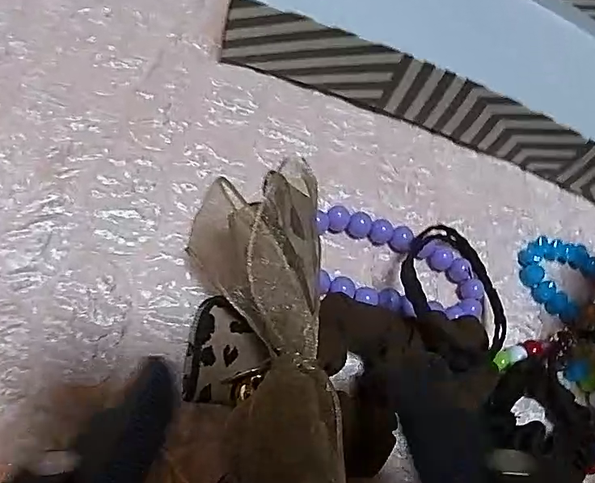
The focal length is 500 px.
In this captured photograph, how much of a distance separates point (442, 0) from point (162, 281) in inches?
10.85

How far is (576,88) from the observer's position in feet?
0.993

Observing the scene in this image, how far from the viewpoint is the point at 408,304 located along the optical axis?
170 millimetres

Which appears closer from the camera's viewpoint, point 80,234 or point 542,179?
point 80,234

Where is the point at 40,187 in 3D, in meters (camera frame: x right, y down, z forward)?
(-0.095, -0.020, 0.165)

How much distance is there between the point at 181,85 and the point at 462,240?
137mm

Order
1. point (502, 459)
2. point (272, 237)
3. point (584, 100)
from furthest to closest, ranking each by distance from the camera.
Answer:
point (584, 100), point (272, 237), point (502, 459)

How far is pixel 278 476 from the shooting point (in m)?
0.107

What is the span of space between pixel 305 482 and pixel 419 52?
0.781 ft

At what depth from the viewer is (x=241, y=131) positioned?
0.202 meters

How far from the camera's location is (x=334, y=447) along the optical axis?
11.1 centimetres

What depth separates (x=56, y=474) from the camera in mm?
71

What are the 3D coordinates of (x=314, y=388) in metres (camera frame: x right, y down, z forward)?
(0.004, 0.036, 0.119)

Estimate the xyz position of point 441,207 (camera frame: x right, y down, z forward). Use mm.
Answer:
(63, -15, 210)

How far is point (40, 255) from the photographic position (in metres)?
0.152

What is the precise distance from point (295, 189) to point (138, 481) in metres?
0.094

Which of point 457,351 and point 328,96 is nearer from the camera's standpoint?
point 457,351

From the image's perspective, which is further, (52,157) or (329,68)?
(329,68)

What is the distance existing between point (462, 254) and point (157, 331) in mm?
124

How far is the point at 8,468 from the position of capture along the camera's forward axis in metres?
0.117

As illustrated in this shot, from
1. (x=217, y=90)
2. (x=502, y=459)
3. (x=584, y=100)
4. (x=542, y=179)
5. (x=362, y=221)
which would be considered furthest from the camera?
(x=584, y=100)

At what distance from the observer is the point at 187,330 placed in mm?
155

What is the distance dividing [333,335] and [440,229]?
3.07 inches
